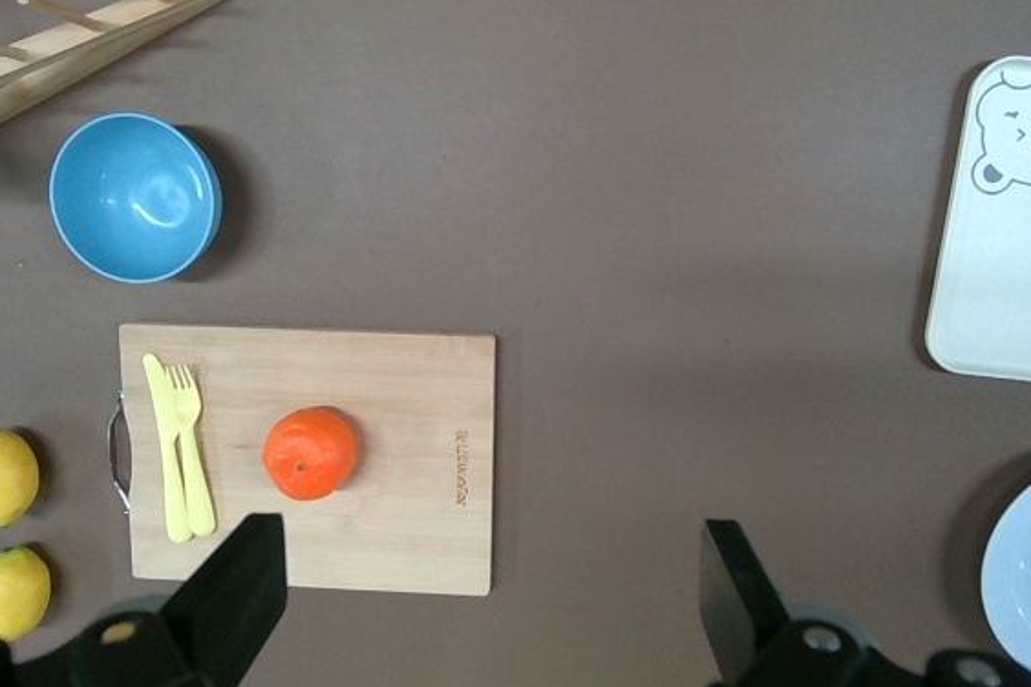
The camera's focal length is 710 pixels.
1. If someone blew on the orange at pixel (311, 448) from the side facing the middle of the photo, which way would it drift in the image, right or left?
left
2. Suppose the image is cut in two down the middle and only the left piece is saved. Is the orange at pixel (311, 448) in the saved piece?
yes
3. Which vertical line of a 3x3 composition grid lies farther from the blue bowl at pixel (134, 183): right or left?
right
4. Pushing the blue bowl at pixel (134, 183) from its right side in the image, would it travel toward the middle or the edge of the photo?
the edge
